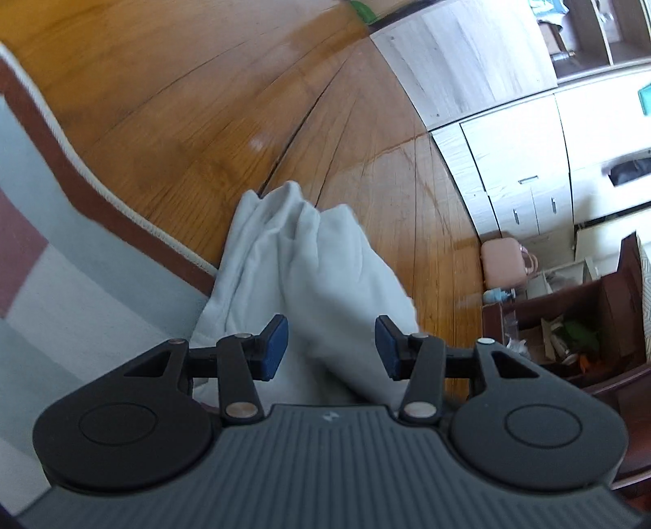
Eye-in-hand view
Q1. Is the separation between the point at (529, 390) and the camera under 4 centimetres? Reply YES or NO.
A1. NO

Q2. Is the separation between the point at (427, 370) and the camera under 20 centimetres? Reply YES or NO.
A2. YES

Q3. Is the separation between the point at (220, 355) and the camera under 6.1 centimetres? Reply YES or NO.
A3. NO

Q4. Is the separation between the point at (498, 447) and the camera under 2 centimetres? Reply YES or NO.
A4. NO

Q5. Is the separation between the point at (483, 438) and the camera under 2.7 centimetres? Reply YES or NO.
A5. NO

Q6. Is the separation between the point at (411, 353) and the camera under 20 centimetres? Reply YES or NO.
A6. YES

